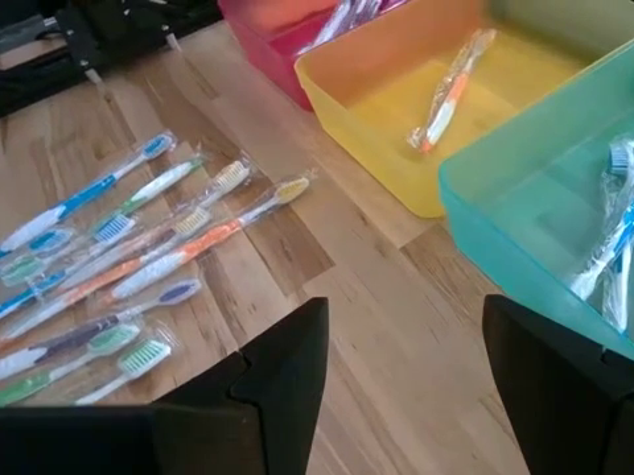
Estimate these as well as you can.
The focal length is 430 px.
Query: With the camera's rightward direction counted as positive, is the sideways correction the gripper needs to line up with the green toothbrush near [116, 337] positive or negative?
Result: negative
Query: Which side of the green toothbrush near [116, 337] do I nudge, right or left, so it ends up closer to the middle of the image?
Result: left
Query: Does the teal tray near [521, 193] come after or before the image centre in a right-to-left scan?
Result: before
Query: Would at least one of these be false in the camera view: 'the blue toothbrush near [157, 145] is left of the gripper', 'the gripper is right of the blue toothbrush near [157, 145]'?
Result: no
